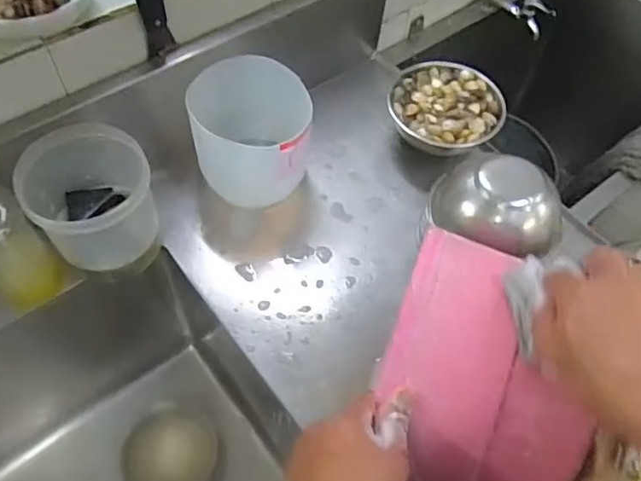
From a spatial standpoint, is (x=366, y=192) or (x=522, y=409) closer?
(x=522, y=409)

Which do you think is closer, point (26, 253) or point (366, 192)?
point (26, 253)

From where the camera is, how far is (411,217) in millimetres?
818

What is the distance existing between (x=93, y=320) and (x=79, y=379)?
11.6cm

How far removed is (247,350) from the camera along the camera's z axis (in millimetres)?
693

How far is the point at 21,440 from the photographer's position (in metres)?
0.979

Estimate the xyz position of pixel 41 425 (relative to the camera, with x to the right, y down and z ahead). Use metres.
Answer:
(-0.485, 0.323, 0.996)

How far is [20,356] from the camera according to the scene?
92.9 cm

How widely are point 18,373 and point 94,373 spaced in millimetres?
133

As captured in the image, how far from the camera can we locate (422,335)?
1.551ft

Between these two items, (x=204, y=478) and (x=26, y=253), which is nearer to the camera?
(x=26, y=253)

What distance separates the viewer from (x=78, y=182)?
73.0cm

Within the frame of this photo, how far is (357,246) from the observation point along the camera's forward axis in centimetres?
78.9

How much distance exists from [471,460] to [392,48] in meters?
0.785

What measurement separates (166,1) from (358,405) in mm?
516

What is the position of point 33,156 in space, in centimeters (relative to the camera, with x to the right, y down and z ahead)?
(-33.5, -9.8, 67.4)

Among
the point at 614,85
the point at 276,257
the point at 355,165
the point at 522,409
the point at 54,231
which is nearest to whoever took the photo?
the point at 522,409

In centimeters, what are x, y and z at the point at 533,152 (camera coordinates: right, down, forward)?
(50.0, -20.7, 133.4)

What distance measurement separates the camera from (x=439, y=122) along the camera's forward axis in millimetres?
820

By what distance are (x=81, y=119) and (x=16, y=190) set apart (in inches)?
5.31

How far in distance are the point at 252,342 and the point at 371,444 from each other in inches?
12.27

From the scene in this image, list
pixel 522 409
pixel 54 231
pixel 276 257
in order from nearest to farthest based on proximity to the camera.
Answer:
pixel 522 409 → pixel 54 231 → pixel 276 257

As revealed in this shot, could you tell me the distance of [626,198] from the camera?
1.599 metres
